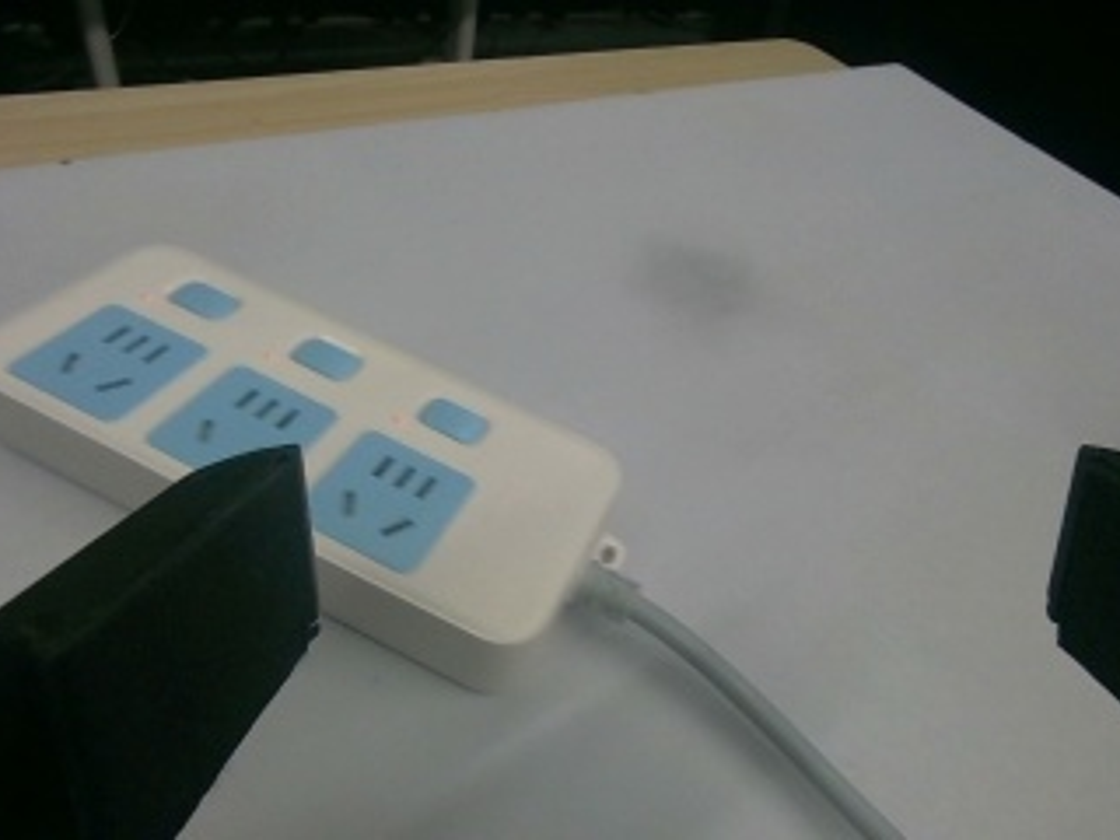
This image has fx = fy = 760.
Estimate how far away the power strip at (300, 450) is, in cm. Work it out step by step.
Physical size ≈ 16.5 cm
Edge pixels: (27, 313), (571, 586)
Apparent size = √((571 − 27)² + (586 − 313)²) = 609 px
Distance = focal length × physical size ÷ apparent size = 760 × 16.5 ÷ 609 = 20.6 cm
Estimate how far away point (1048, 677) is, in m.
0.237
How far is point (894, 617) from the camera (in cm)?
23.9
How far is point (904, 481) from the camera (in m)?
0.284
